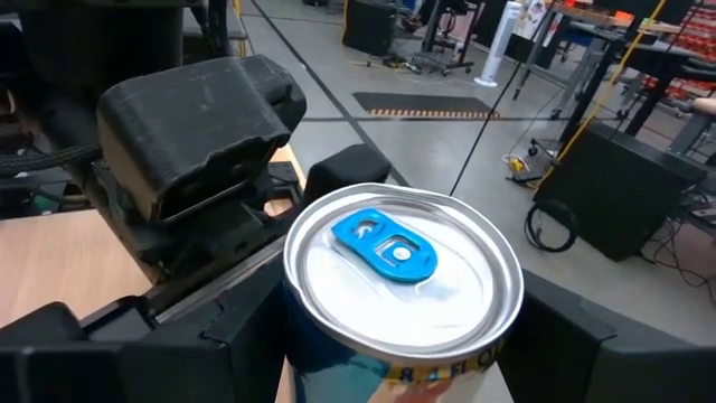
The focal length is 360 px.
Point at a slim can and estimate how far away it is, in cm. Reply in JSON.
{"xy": [404, 273], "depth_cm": 7.9}
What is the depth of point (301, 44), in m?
4.243
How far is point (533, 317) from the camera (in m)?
0.076
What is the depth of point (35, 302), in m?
0.222
